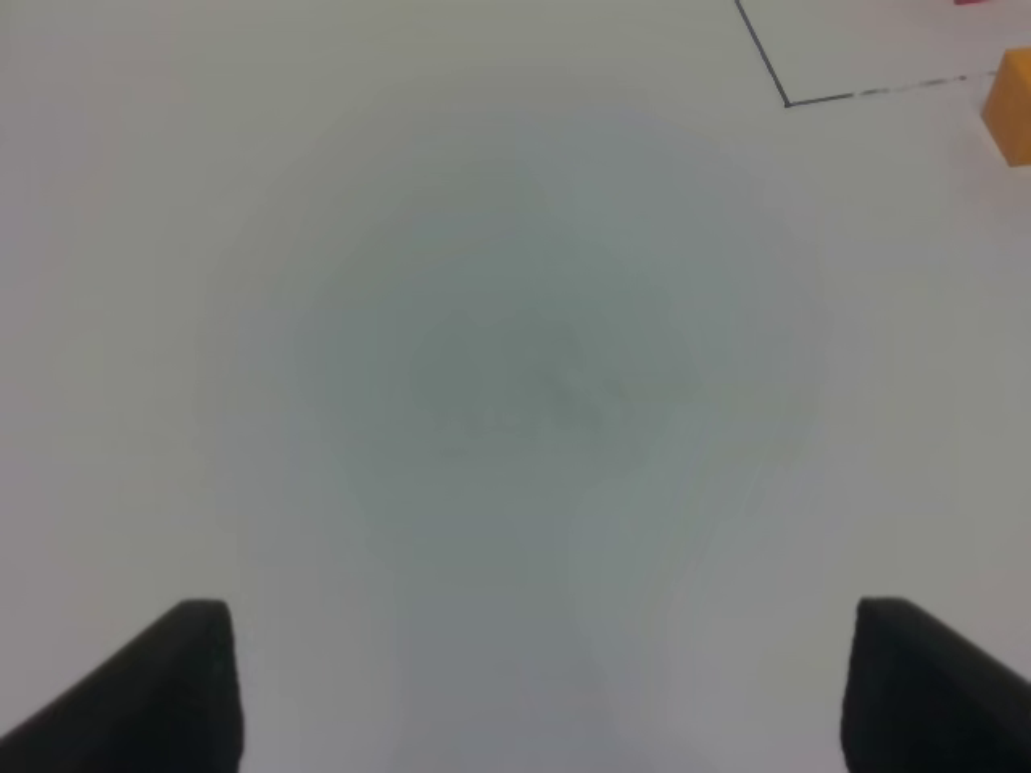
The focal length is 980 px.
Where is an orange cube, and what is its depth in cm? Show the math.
Position in the image: (1007, 108)
Endpoints: (1006, 52), (1006, 160)
Span in pixels = 160 - 52 = 108 px
True span ≈ 5.3 cm
Distance = focal length * true span / span in pixels = 980 * 5.3 / 108 = 48.1 cm
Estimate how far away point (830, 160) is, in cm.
49.5
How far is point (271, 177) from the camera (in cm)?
51.2
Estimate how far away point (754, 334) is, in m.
0.435
